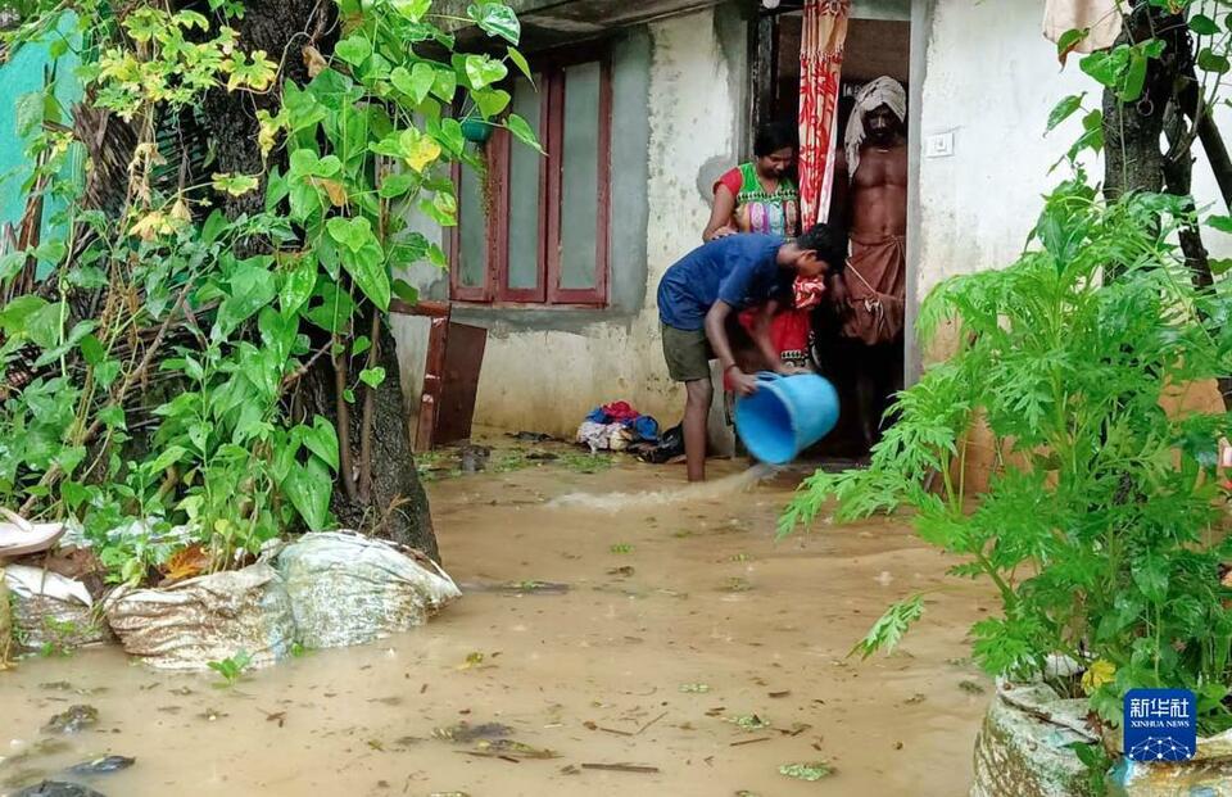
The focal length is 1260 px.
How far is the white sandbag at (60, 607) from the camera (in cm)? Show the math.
Edges: (13, 629), (108, 630)
Real span ≈ 24.9 cm
Span in the image = sqrt((108 - 13)^2 + (630 - 629)^2) = 95 px
Depth = focal length * real span / span in the image = 1260 * 24.9 / 95 = 330.3 cm
